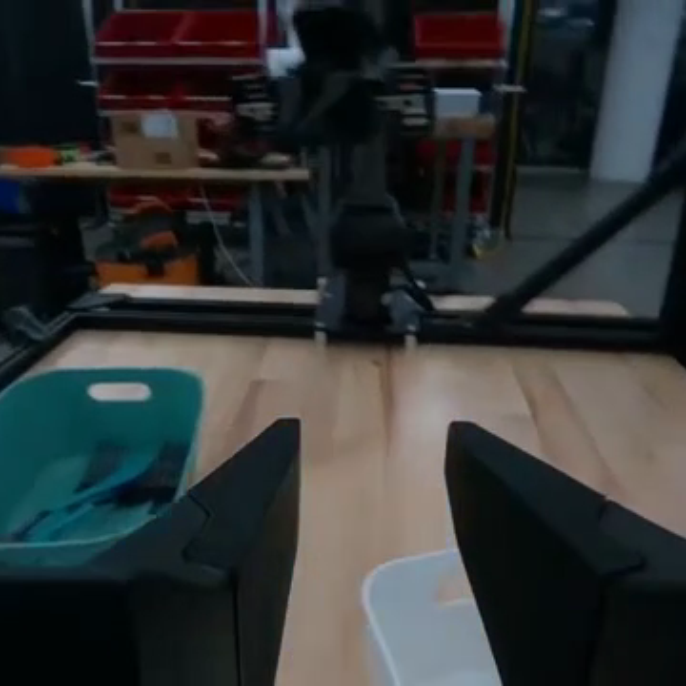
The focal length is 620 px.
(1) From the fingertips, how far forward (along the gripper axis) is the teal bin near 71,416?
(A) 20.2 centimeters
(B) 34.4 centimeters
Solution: (B)
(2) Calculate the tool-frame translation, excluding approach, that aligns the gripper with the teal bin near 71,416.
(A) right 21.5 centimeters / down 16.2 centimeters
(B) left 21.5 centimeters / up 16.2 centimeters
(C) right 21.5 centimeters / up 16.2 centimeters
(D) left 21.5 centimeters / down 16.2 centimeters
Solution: (D)
